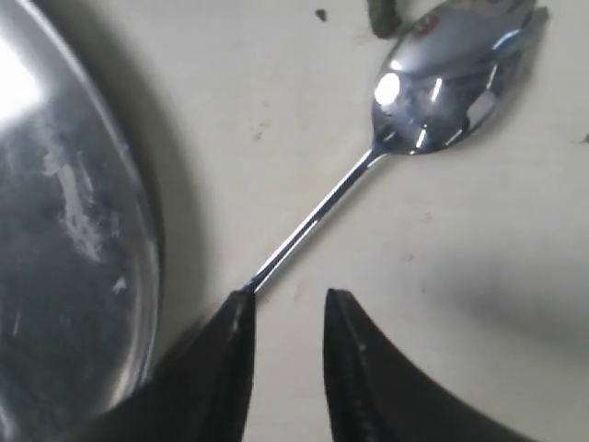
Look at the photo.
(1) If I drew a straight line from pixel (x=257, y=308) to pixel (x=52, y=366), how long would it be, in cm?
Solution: 9.5
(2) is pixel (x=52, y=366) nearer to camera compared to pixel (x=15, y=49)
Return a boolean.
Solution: False
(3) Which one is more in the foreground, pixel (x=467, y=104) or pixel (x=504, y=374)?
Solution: pixel (x=467, y=104)
